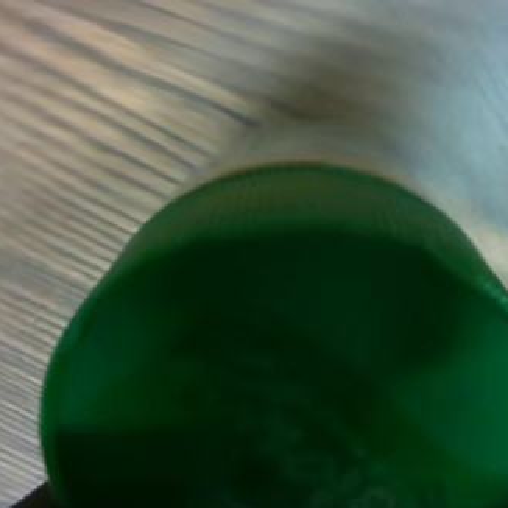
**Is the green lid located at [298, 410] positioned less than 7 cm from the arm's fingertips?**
Yes.

